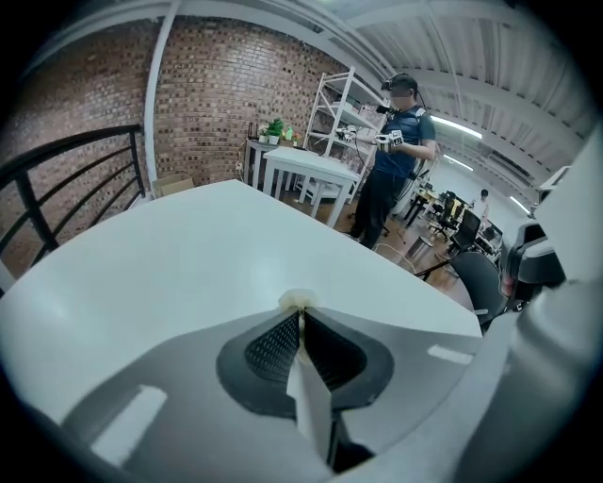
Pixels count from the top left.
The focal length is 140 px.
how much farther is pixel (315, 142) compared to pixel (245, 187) approximately 189cm
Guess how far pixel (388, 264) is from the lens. approximately 21cm
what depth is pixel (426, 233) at approximately 283cm
